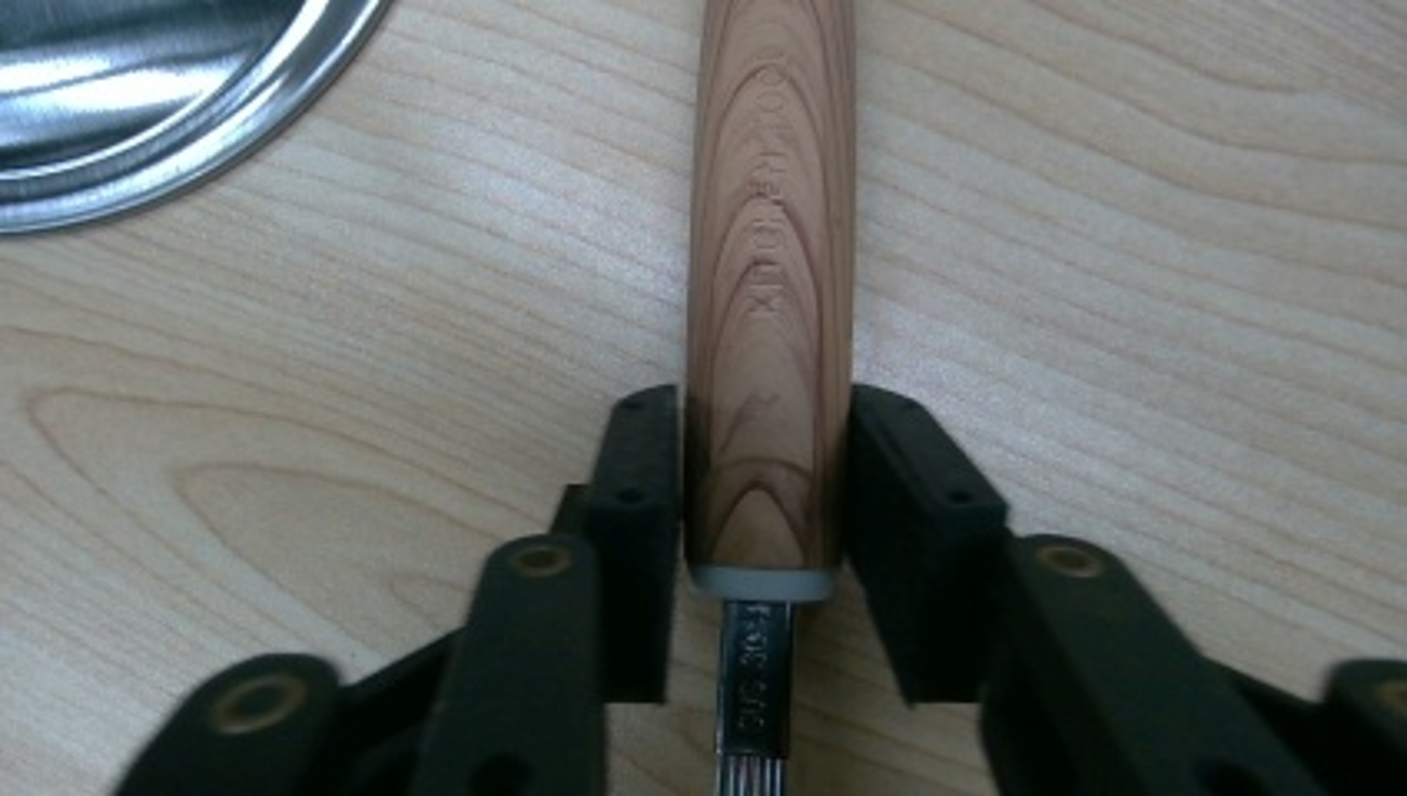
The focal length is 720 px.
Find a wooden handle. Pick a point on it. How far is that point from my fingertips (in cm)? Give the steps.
Where the fingertips would meet: pixel (758, 439), depth: about 11.2 cm
Wooden handle: pixel (774, 150), depth: about 8.7 cm
Forward = object depth - fingertip depth = 8.7 - 11.2 = -2.5 cm
Right of the fingertips: about 0.0 cm
Down from the fingertips: about -3.6 cm
Distance = sqrt(forward^2 + right^2 + down^2) = sqrt((-2.5)^2 + 0.0^2 + (-3.6)^2) = 4.4 cm
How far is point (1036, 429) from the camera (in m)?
0.111
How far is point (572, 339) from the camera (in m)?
0.114
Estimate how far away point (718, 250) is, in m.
0.088
